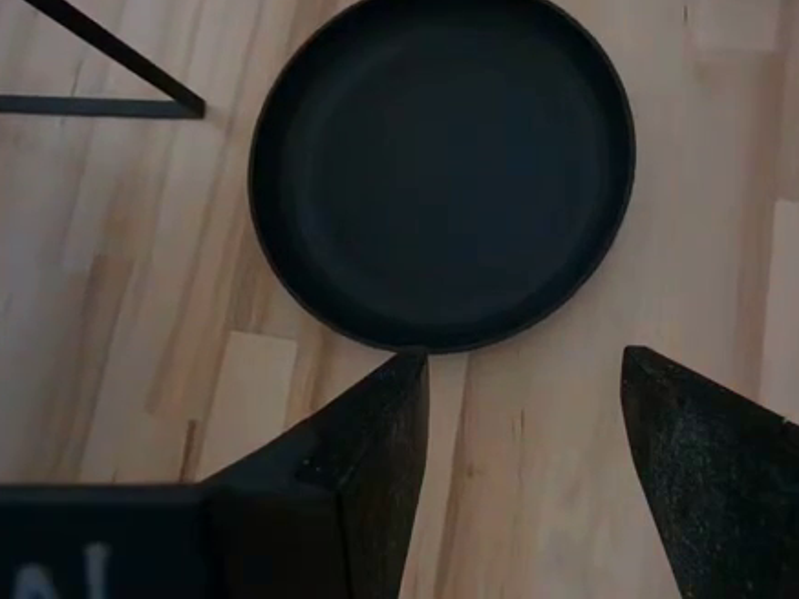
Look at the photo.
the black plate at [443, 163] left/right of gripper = Left
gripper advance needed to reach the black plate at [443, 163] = 219 mm
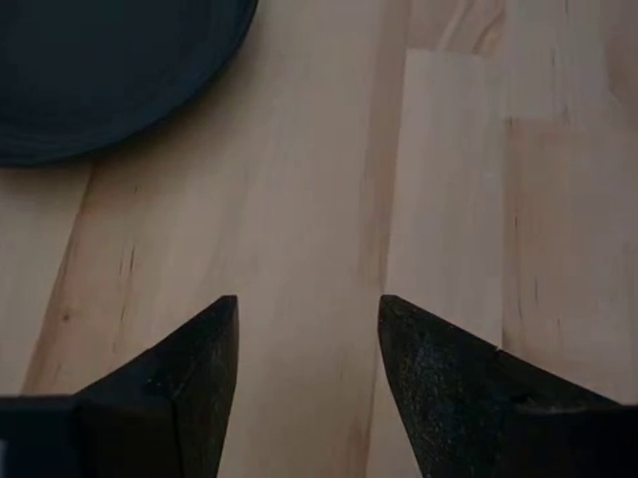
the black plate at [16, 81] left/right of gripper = Left
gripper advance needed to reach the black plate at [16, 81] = 130 mm
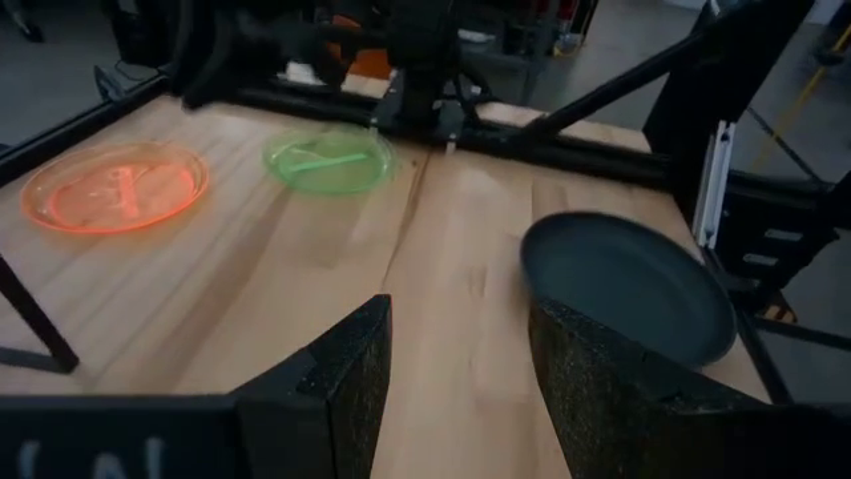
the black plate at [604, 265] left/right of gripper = Right
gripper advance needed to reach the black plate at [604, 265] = 313 mm
